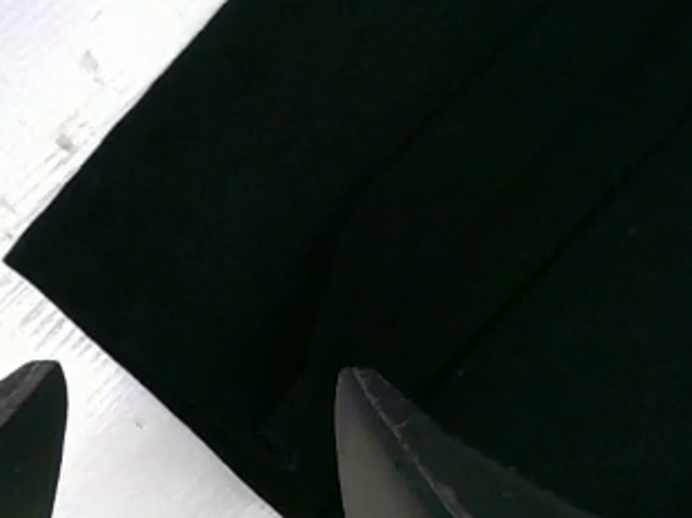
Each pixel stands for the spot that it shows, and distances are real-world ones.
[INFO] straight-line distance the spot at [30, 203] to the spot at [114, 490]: 10.6 centimeters
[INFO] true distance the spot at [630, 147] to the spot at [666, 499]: 12.3 centimeters
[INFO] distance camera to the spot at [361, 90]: 30.3 centimeters
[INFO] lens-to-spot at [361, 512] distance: 12.7 centimeters
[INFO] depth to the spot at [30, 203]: 29.3 centimeters
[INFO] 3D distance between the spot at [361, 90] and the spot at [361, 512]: 20.0 centimeters
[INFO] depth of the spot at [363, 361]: 30.4 centimeters
